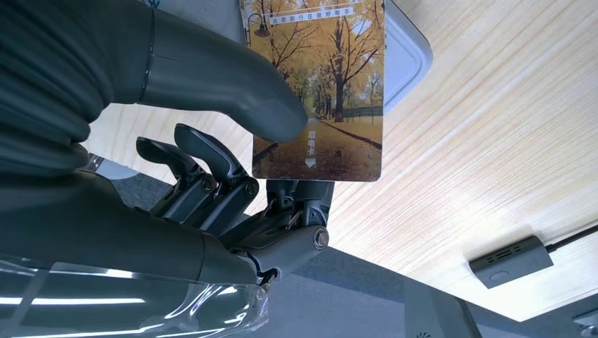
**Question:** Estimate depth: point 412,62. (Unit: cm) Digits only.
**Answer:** 18.0

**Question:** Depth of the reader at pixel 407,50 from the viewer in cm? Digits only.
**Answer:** 17.5

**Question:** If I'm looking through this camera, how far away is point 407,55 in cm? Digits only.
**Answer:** 17.7

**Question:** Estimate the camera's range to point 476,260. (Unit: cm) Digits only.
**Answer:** 36.4

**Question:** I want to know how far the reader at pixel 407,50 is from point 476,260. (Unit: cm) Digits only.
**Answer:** 30.0

